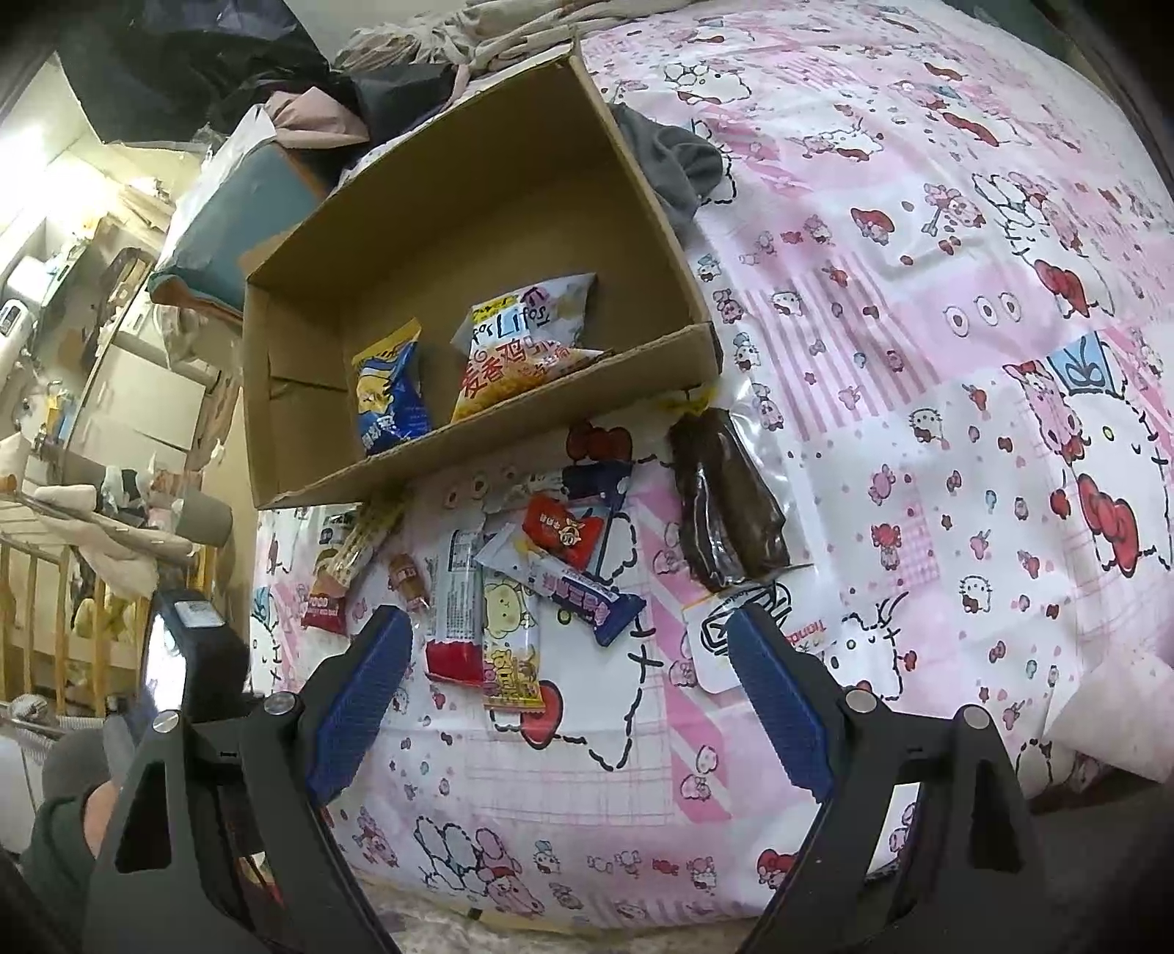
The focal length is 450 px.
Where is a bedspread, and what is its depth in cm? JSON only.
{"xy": [862, 323], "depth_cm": 19.5}
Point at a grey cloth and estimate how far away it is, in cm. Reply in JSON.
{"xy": [679, 164], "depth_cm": 25.0}
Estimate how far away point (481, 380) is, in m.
0.217
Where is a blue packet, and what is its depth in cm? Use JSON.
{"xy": [393, 415], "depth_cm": 26.7}
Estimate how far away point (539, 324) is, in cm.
22.5
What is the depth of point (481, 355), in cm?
21.4
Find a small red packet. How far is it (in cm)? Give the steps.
Location: (548, 525)
Edges: (525, 516), (595, 546)
Size in pixels = √((595 - 525)² + (546 - 516)²) = 76 px
Actual size ≈ 4.3 cm
Distance from the camera = focal length · actual size / size in pixels = 450 · 4.3 / 76 = 25.5 cm
